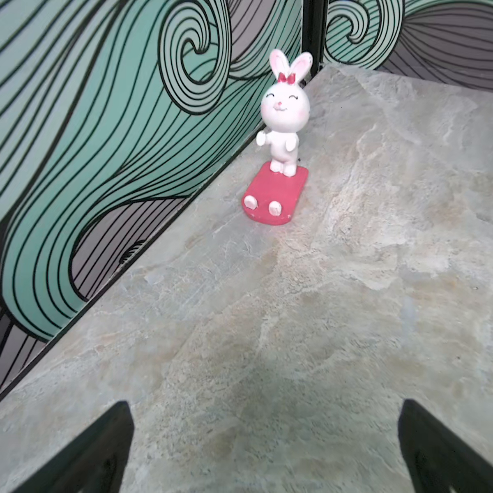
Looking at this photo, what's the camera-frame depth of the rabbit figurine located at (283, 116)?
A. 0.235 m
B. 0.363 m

A.

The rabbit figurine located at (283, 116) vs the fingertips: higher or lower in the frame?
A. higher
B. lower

A.

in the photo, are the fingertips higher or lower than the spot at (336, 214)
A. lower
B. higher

A.

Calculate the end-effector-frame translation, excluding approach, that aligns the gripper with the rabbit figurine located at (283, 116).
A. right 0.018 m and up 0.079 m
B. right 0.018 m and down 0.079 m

A.

